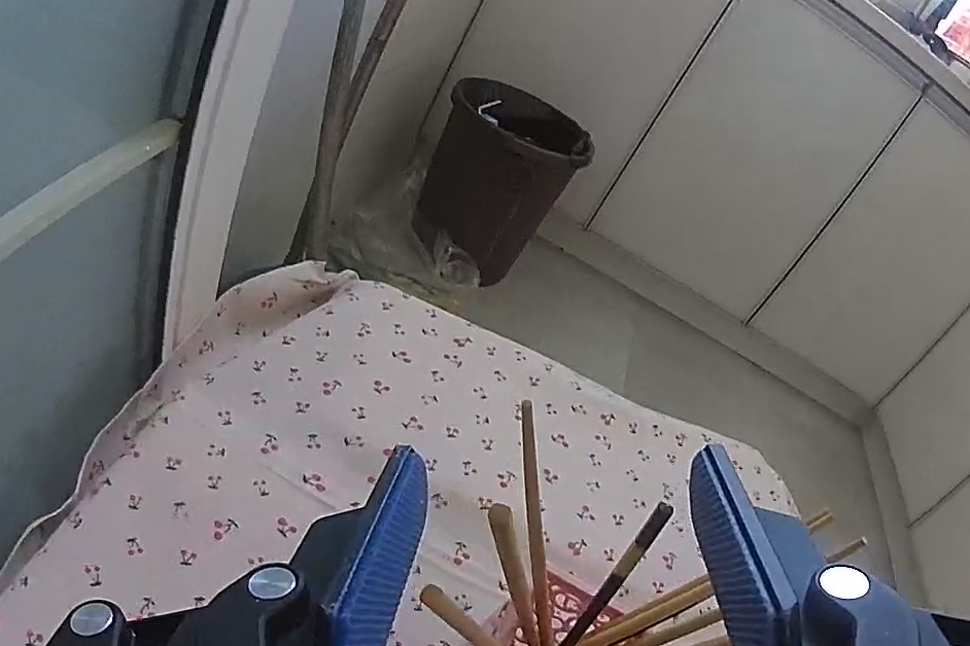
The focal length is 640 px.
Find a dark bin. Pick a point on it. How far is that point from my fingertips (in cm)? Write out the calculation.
Where the fingertips would meet: pixel (561, 470), depth: about 13.1 cm
Dark bin: pixel (508, 151), depth: about 95.4 cm
Forward = object depth - fingertip depth = 95.4 - 13.1 = 82.3 cm
Right of the fingertips: about -8.3 cm
Down from the fingertips: about -27.0 cm
Straight-line distance = sqrt(forward^2 + right^2 + down^2) = sqrt(82.3^2 + (-8.3)^2 + (-27.0)^2) = 87.0 cm
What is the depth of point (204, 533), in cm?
32.7
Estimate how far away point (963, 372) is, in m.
1.139
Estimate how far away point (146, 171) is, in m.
0.297
